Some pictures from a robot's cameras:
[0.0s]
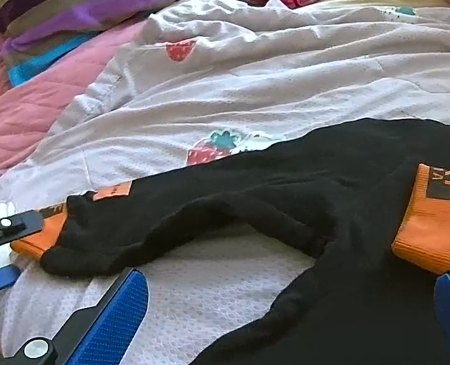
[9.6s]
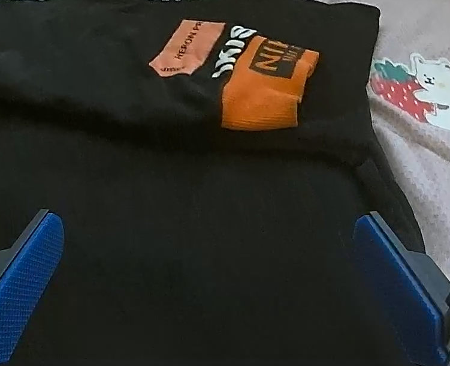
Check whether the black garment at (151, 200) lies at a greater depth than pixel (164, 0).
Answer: no
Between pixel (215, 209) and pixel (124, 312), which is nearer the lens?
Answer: pixel (124, 312)
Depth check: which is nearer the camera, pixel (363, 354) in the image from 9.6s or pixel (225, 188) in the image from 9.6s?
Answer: pixel (363, 354) in the image from 9.6s
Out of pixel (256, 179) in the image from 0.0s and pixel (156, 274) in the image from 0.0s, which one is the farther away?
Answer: pixel (256, 179) in the image from 0.0s
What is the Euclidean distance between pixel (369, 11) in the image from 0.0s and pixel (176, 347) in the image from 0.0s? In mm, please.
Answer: 515 millimeters
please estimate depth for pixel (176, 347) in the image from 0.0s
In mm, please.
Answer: 199 millimeters
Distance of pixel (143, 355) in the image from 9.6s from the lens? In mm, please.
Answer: 153 millimeters
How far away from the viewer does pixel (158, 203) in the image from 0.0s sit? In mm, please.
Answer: 316 millimeters
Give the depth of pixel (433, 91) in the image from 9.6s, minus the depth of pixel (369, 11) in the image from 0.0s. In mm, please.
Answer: -215 millimeters
